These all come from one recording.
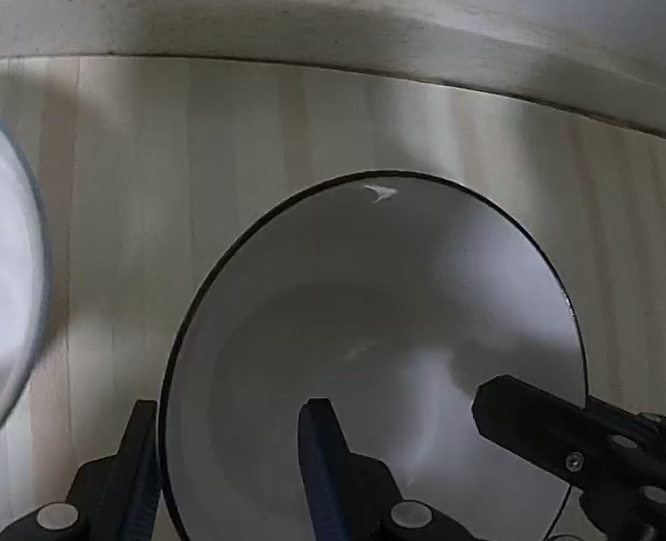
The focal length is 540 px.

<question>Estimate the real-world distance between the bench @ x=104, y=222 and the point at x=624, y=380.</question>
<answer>roughly 28.2 cm</answer>
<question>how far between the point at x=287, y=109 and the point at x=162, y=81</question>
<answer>Looks like 5.6 cm.</answer>
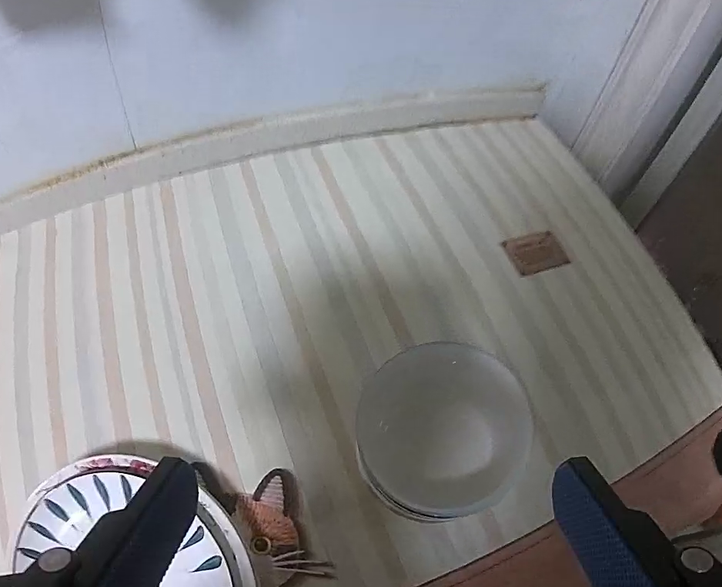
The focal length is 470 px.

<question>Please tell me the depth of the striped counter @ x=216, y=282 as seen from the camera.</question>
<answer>The depth is 43.4 cm.</answer>
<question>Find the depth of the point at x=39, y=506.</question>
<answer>26.5 cm from the camera.</answer>
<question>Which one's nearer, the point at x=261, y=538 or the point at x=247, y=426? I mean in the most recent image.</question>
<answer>It looks like the point at x=261, y=538 is nearer.</answer>
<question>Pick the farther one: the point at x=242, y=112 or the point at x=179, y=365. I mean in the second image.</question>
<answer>The point at x=242, y=112 is the more distant one.</answer>
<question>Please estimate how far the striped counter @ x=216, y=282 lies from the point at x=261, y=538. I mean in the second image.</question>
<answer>Just about 23.5 cm.</answer>
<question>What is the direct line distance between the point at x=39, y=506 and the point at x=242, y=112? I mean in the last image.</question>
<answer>They're about 42.8 cm apart.</answer>
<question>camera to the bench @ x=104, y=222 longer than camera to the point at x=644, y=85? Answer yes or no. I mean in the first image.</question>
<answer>No</answer>
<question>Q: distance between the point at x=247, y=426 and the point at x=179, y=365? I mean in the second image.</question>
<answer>roughly 8.2 cm</answer>
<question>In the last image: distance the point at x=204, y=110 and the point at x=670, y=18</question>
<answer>Estimated: 54.0 cm.</answer>
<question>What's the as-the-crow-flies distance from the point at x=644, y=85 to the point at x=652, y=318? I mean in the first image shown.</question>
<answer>approx 14.4 cm</answer>
